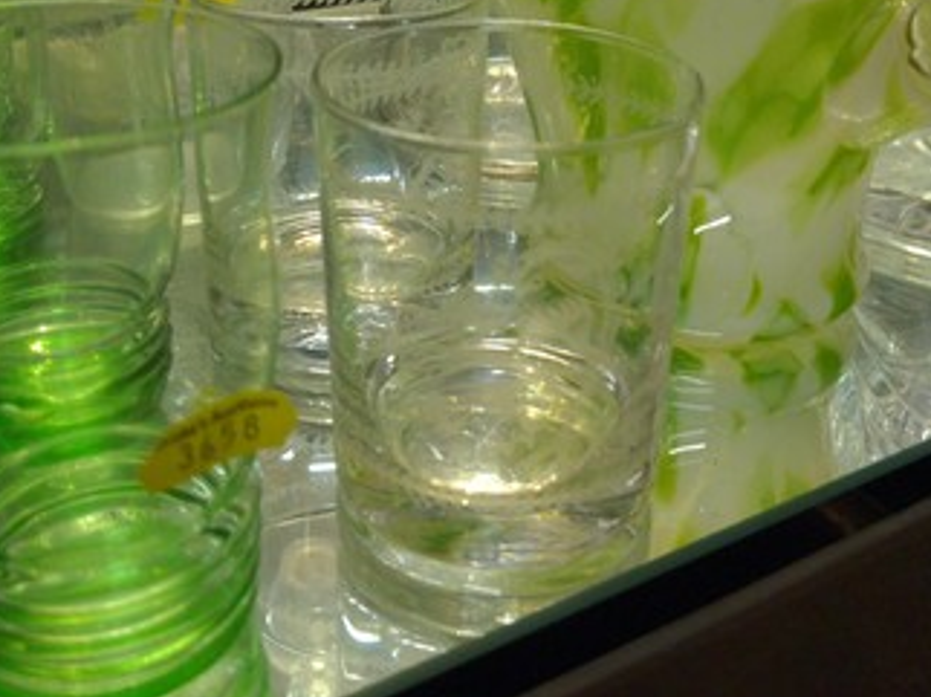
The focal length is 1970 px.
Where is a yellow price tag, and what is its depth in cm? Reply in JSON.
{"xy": [218, 435], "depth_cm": 37.4}
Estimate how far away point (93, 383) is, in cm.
41.2
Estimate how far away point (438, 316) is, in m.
0.442
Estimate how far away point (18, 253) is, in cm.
41.6
